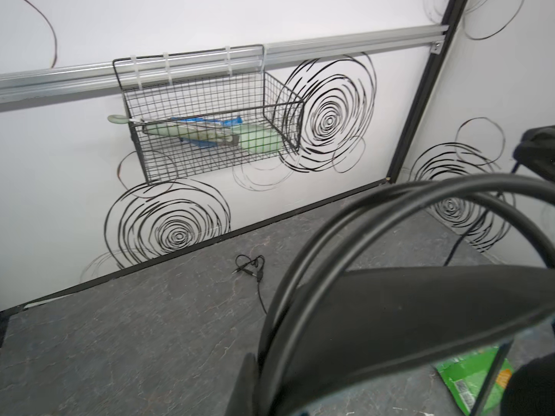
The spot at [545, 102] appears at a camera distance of 57.6 centimeters.
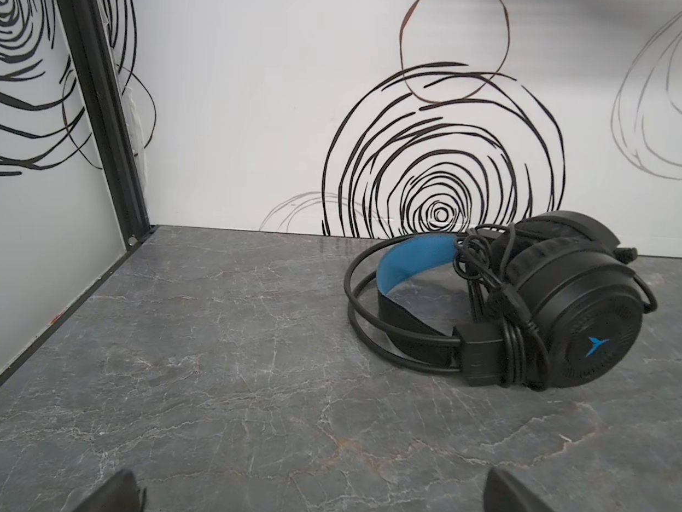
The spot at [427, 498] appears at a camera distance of 21.3 centimeters.
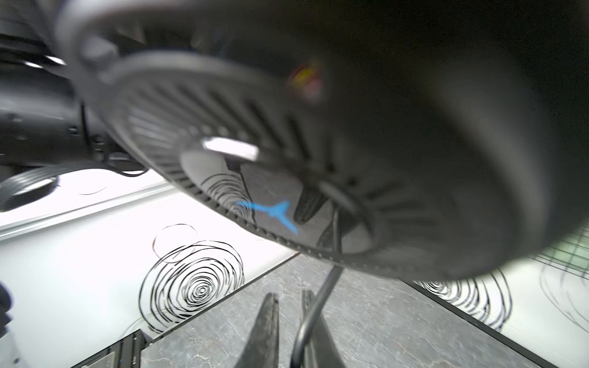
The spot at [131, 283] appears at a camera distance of 57.6 centimeters.
